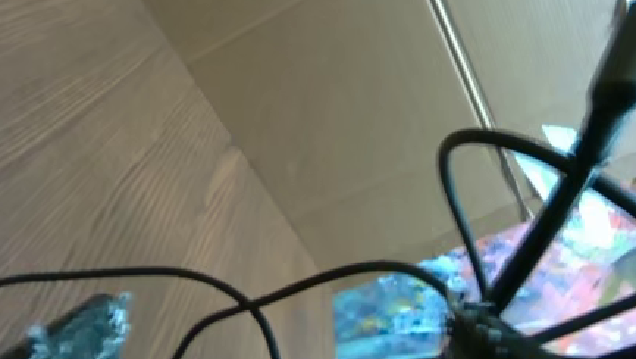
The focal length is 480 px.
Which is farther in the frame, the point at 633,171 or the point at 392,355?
the point at 392,355

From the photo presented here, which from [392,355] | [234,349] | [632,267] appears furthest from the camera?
[392,355]

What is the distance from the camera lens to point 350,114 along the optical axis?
89.3 centimetres

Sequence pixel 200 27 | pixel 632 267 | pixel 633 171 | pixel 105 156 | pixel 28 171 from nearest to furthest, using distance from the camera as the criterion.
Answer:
pixel 28 171 < pixel 105 156 < pixel 200 27 < pixel 633 171 < pixel 632 267

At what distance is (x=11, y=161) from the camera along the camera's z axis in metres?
0.39

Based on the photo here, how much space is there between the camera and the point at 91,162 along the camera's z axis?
0.49 m

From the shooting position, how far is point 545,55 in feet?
2.77

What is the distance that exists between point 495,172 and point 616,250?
1.146ft

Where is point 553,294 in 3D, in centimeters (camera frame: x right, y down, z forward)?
(53.1, 26.0, 112.4)

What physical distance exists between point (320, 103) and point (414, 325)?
0.60 m

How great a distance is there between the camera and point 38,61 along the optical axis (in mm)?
477

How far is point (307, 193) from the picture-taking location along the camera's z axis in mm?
975

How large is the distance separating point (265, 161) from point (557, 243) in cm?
65.0

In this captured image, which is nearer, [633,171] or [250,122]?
[250,122]

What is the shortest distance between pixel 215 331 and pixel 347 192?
46.3 centimetres

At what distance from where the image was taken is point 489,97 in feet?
2.89

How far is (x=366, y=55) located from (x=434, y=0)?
143mm

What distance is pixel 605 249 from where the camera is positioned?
1060 mm

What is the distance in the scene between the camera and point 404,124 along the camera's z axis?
90.4cm

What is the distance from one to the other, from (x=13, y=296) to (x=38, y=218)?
75mm

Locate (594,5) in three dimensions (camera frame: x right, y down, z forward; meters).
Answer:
(0.463, -0.293, 0.806)

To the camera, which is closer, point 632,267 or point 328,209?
point 328,209

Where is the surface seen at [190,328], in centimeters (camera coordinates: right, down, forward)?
(-14.3, 16.5, 53.3)
